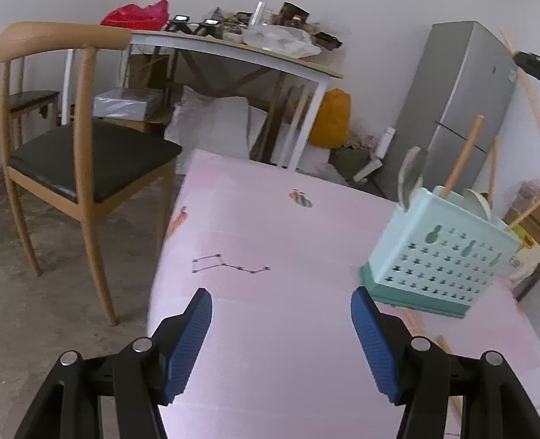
estimated depth of the mint-green basket	258 millimetres.
cluttered white desk visible	Yes.
measured depth of the point at (87, 339)	544 millimetres.
distance from the point at (80, 310) to the grey fridge at pixel (465, 100)	2319 millimetres.
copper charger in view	No.
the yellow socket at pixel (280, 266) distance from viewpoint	Not in view.
less depth (the point at (178, 410) vs the point at (373, 257))	The point at (178, 410).
